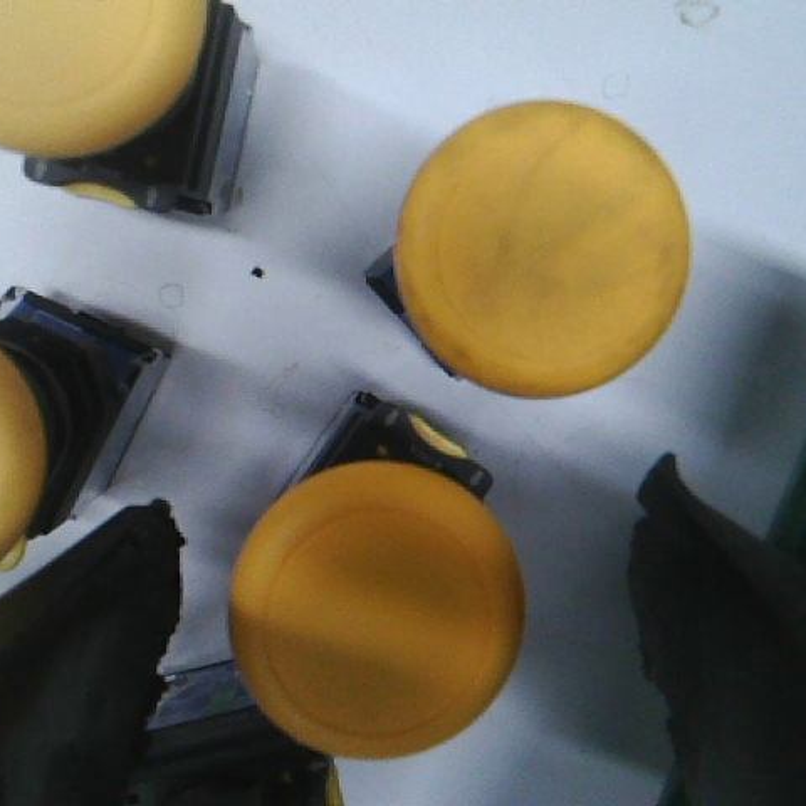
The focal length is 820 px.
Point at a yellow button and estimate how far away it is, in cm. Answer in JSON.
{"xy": [543, 247], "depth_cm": 10.5}
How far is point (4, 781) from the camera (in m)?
0.078
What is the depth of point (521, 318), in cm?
10.5
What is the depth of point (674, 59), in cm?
17.9
